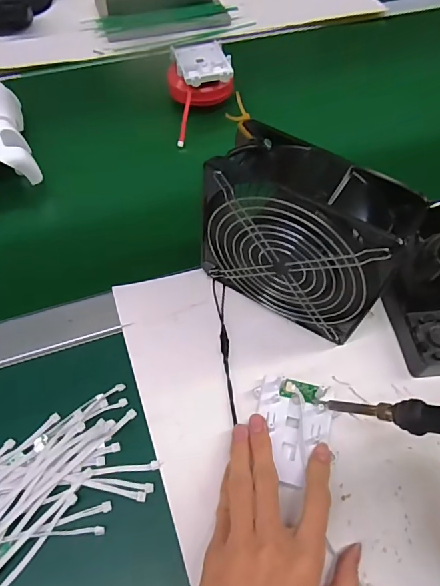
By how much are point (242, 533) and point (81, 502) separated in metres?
0.12

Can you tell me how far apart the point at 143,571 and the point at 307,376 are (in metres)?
0.19

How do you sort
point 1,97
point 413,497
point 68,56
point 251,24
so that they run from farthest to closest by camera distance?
point 251,24
point 68,56
point 1,97
point 413,497

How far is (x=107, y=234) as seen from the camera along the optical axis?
0.55m

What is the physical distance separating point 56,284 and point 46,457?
0.836 feet

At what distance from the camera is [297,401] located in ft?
1.16

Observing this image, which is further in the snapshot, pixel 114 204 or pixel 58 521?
pixel 114 204

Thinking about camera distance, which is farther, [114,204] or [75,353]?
[75,353]

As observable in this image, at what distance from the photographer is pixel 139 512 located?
31.5cm

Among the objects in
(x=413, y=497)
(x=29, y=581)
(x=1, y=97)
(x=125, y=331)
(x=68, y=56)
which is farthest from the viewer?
(x=68, y=56)

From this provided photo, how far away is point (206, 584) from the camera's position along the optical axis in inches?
10.59

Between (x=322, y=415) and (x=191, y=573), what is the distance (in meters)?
0.15

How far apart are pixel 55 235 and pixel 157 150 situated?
165 millimetres

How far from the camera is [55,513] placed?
1.010 ft

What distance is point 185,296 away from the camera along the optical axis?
1.360 feet

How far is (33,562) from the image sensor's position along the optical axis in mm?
295

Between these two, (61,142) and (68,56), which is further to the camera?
(68,56)

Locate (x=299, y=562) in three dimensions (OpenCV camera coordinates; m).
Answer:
(0.048, 0.163, 0.261)

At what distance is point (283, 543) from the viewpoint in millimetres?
266

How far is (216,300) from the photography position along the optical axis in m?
0.41

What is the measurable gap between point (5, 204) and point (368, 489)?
18.19 inches

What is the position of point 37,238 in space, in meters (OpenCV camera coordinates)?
(-0.216, -0.064, 0.513)

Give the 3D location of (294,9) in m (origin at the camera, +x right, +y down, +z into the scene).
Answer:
(0.122, -0.467, 0.713)
